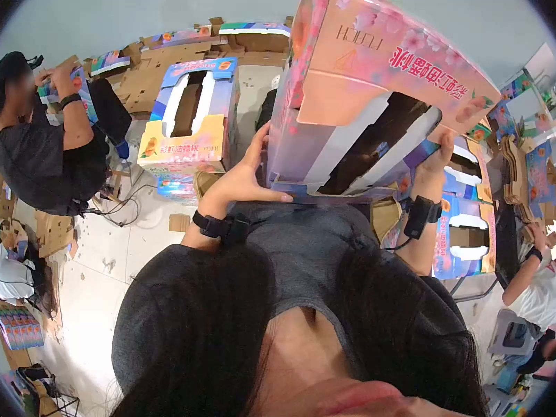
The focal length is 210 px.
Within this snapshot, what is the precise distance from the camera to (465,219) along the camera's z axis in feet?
1.572

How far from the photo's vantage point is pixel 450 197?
489 mm

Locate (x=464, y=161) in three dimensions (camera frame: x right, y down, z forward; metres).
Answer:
(0.826, -0.203, 0.650)

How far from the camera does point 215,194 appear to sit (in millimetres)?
346

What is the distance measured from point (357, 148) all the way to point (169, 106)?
53.0 cm

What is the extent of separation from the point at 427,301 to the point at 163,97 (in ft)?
2.570

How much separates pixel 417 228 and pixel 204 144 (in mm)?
495

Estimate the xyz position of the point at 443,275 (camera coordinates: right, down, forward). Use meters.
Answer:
(0.462, 0.188, 0.437)

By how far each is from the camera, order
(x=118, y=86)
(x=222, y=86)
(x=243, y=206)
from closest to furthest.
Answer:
(x=243, y=206) < (x=222, y=86) < (x=118, y=86)

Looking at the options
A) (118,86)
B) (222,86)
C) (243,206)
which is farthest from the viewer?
(118,86)

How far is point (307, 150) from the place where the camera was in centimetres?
25.9

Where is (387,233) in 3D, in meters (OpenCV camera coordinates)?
(0.275, 0.062, 0.482)

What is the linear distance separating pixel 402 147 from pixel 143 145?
1.949 ft

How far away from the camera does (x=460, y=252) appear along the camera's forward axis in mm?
454

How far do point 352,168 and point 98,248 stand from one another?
1.272 metres

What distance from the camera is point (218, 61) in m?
0.564

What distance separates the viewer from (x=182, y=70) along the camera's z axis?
1.787 feet

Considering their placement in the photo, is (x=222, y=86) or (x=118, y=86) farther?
(x=118, y=86)

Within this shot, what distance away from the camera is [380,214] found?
0.520 m

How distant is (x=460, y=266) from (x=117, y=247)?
1.458 metres

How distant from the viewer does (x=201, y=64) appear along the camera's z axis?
1.832 feet
